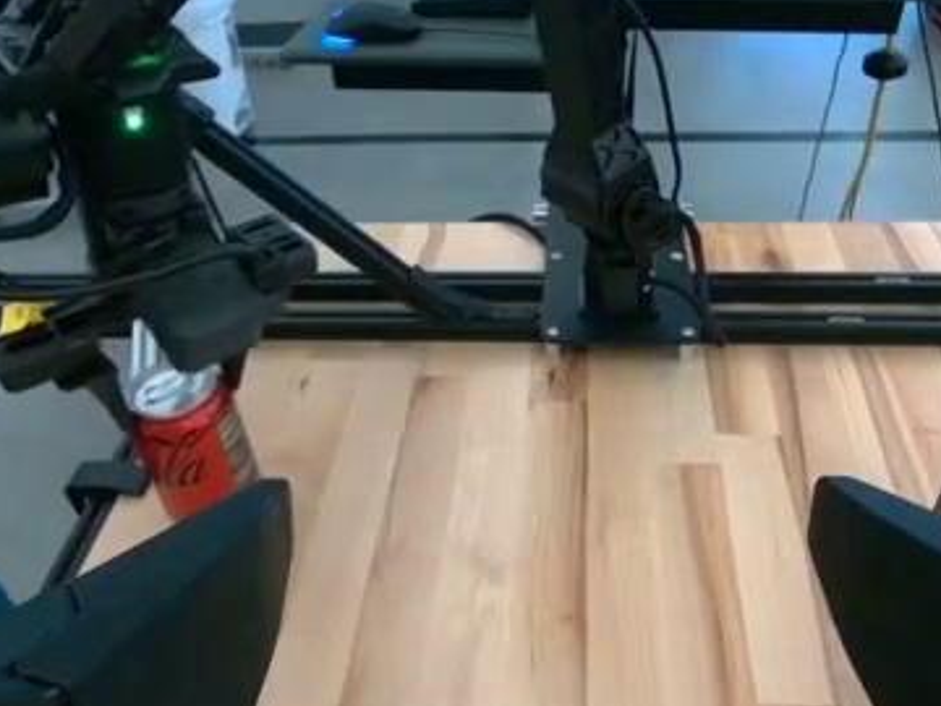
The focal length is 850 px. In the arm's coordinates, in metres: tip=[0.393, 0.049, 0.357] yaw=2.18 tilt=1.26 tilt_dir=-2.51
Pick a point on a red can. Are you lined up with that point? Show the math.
Red can: at (189, 427)
Spot straight below the gripper: below the picture
Gap right in the picture ≈ -0.198 m
Gap up in the picture ≈ 0.288 m
Picture right, in the arm's axes = (cos(yaw), sin(yaw)) = (cos(2.18), sin(2.18)) = (-0.572, 0.820)
Picture up, in the arm's axes = (-sin(yaw), cos(yaw)) = (-0.820, -0.572)
Move = gap right * picture right + gap up * picture up = -0.198 * (-0.572, 0.820) + 0.288 * (-0.820, -0.572) = (-0.123, -0.327) m
New position = tip + move = (0.393, 0.049) + (-0.123, -0.327) = (0.270, -0.278) m
Length of the move = sqrt((-0.123)^2 + (-0.327)^2) = 0.349 m
Lined up (within 0.02 m)? 0.349 >= 0.02, so no
